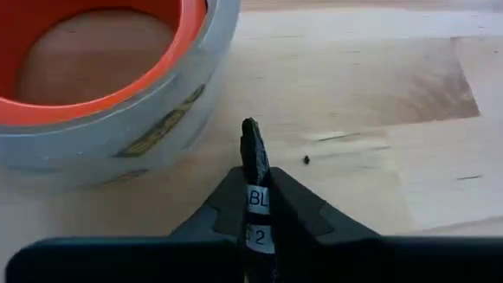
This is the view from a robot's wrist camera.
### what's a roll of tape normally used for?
It's normally used for sticking, sealing or binding things together.

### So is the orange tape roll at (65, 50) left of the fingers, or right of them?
Left

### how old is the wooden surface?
Can't tell its age from a photo.

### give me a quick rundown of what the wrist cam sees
A ring-shaped object that looks like a roll of tape, with an orange inner ring and a greyish outside, sits at the upper left on a light wood surface. A dark gripper comes in from the bottom, with a black pointed tip and white labels on it. There's also a small dark spot on the wood to the right of the tip.

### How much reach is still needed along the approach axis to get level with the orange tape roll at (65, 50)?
2.2 centimetres

